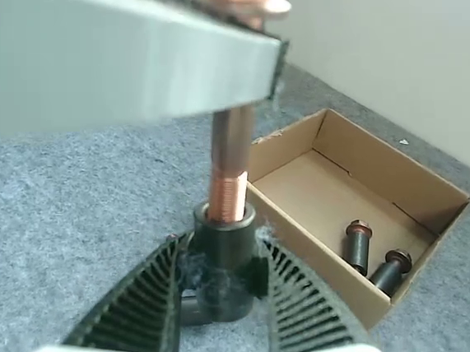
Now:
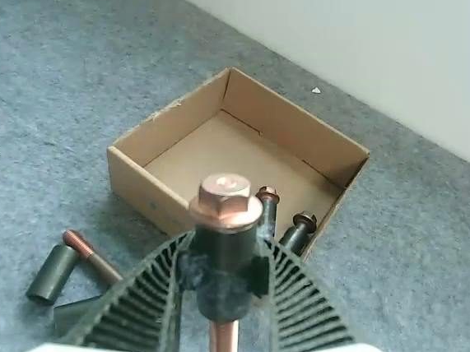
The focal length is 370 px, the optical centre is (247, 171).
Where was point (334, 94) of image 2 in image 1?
[423, 147]
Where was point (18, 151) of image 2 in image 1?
[133, 163]
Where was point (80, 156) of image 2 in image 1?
[184, 174]
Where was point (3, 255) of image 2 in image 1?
[114, 247]
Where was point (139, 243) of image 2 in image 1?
hidden
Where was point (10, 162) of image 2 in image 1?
[126, 171]
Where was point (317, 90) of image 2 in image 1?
[404, 141]
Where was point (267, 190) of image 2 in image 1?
[360, 223]
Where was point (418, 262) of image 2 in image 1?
out of view
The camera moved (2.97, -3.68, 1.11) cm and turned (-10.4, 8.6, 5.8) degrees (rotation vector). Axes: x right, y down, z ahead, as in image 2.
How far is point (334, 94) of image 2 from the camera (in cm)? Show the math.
Match in image 1: (423, 147)
Lens distortion: small
Without the rotation = (423, 147) rotated by (10.4, -8.6, -5.8) degrees = (357, 67)
Disparity in y = 67 - 94 = -27 px
Pixels from centre = 67 - 171 = -104 px
Depth = (focal length × move down - pixels from centre × move ahead) / disparity = (370 × (-3.68) - (-104) × 1.11) / (-27) = (-1361.6 - (-115.44)) / (-27) = -1246.16 / (-27) = 46.2 cm
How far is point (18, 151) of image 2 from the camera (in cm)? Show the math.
Match in image 1: (133, 163)
Lens distortion: small
Without the rotation = (133, 163) rotated by (10.4, -8.6, -5.8) degrees = (62, 108)
Disparity in x = 62 - 18 = 44 px
Pixels from centre = 62 - 247 = -185 px
Depth = (focal length × move right - pixels from centre × move ahead) / disparity = (370 × 2.97 - (-185) × 1.11) / 44 = (1098.9 - (-205.35)) / 44 = 1304.25 / 44 = 29.6 cm
